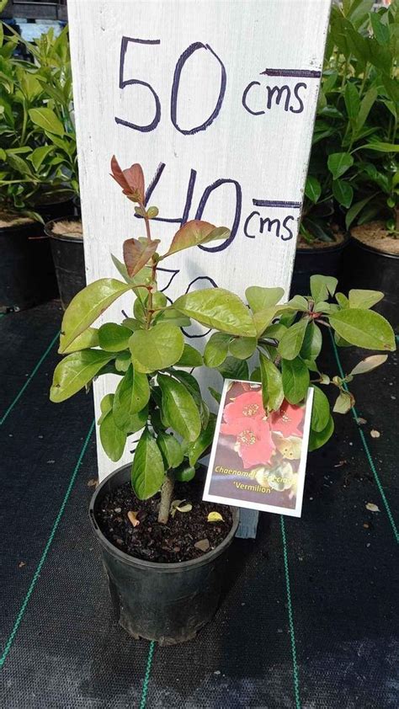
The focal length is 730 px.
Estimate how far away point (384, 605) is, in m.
0.916
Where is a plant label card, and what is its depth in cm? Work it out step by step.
Location: (258, 451)
Edge pixels: (255, 382), (262, 510)
Span in the image = sqrt((262 - 255)**2 + (510 - 382)**2) = 128 px
Real span ~ 12.0 cm
Depth = focal length * real span / span in the image = 730 * 12.0 / 128 = 68.4 cm
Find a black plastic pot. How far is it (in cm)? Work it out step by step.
Location: (160, 583)
Edge pixels: (91, 501), (200, 627)
Span in the image = sqrt((200 - 91)**2 + (627 - 501)**2) = 167 px
Real span ~ 18.6 cm
Depth = focal length * real span / span in the image = 730 * 18.6 / 167 = 81.3 cm
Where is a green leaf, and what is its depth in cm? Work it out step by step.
Location: (218, 311)
Edge pixels: (179, 297), (254, 324)
Span in the image = sqrt((254 - 179)**2 + (324 - 297)**2) = 80 px
Real span ~ 6.8 cm
Depth = focal length * real span / span in the image = 730 * 6.8 / 80 = 62.0 cm
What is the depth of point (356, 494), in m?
1.076
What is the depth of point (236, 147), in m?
0.711
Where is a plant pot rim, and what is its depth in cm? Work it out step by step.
Location: (156, 564)
Edge pixels: (90, 520), (220, 554)
Span in the image = sqrt((220 - 90)**2 + (554 - 520)**2) = 134 px
Real span ~ 14.1 cm
Depth = focal length * real span / span in the image = 730 * 14.1 / 134 = 76.8 cm
